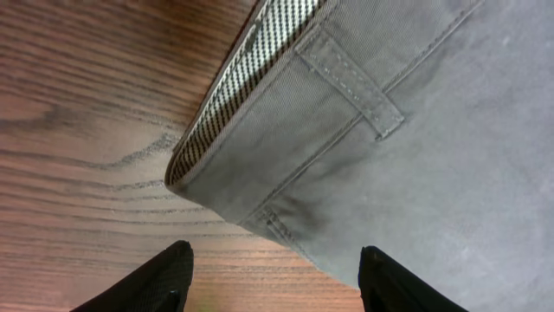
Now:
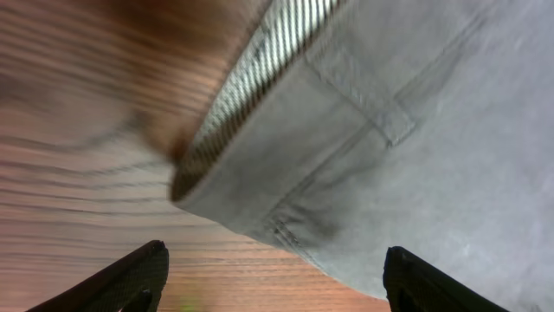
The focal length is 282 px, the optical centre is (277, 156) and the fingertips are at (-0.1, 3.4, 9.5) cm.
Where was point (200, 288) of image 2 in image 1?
[216, 293]
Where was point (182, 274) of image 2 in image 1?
[200, 279]
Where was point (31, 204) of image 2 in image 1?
[72, 214]
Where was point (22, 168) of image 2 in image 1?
[67, 183]
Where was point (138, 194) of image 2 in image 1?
[162, 206]
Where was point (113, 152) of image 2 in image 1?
[143, 168]
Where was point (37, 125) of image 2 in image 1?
[80, 146]
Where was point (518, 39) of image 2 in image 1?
[506, 36]
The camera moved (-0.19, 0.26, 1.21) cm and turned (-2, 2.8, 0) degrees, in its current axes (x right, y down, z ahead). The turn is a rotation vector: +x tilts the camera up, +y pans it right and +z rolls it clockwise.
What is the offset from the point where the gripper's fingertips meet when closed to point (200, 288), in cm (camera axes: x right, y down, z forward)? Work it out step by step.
In image 1: (216, 293)
Lens distortion: small
Without the rotation = (216, 293) rotated by (2, -2.8, 0) degrees = (203, 283)
Parallax in y = 283 − 288 = -5 px, too small to triangulate
Estimated depth ≈ 15.5 cm
Right of the camera = (x − centre x) × depth / focal length = (200 − 277) × 15.5 / 282 = -4.2 cm
Down from the camera = (y − centre y) × depth / focal length = (288 − 156) × 15.5 / 282 = 7.3 cm
Offset = (right, down, depth) − fingertips = (-4.2, 7.3, 15.5) − (-0.1, 3.4, 9.5) = (-4.1, 3.9, 6.0) cm
Is that point where the fingertips would close? no
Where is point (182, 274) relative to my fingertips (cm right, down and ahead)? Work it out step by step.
In image 1: (200, 279)
Lens distortion: small
Without the rotation = (200, 279) rotated by (2, -2.8, 0) degrees = (186, 269)
Parallax in y = 269 − 274 = -5 px, too small to triangulate
Estimated depth ≈ 14.6 cm
Right of the camera = (x − centre x) × depth / focal length = (182 − 277) × 14.6 / 282 = -4.9 cm
Down from the camera = (y − centre y) × depth / focal length = (274 − 156) × 14.6 / 282 = 6.1 cm
Offset = (right, down, depth) − fingertips = (-4.9, 6.1, 14.6) − (-0.1, 3.4, 9.5) = (-4.8, 2.7, 5.1) cm
Is that point where the fingertips would close? no
